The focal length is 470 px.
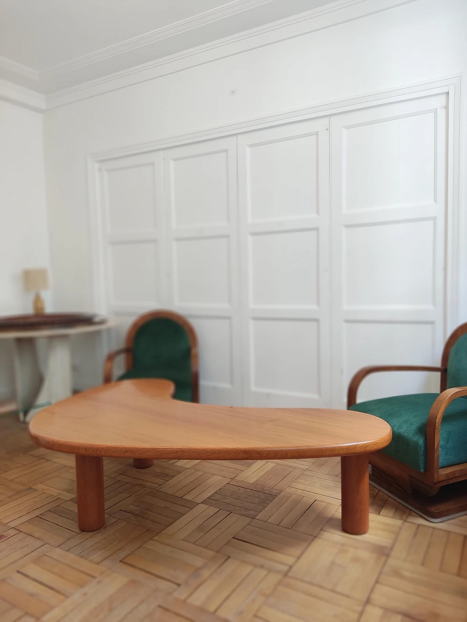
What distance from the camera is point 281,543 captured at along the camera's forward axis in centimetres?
187

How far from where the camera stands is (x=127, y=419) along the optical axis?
2.08 m

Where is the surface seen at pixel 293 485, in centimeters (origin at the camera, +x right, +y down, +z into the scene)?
(30, 89, 239)

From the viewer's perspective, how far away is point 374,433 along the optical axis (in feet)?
5.96

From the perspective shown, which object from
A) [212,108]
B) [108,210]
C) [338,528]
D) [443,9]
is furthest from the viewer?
[108,210]

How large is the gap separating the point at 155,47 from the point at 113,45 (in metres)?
0.32

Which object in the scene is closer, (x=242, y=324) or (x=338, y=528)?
(x=338, y=528)

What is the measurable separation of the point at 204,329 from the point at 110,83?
2250mm

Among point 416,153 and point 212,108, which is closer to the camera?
point 416,153

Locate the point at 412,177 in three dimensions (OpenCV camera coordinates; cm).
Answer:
(110, -82, 289)

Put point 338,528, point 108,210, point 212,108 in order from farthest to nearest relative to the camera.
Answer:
point 108,210, point 212,108, point 338,528

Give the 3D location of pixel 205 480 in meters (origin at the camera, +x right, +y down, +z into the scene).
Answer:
(-0.15, 0.90, 2.47)

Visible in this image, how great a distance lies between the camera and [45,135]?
4.50 m

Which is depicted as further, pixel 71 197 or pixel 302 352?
pixel 71 197

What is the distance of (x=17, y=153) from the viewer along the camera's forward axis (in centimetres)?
430

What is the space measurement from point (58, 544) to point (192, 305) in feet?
7.15

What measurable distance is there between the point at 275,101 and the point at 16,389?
3055 mm

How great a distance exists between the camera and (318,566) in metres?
1.71

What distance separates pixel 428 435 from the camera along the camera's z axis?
77.1 inches

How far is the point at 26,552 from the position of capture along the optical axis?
1.85 meters

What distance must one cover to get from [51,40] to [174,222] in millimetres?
1584

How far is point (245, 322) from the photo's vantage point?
11.7 feet

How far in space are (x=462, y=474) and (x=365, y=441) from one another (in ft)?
2.06
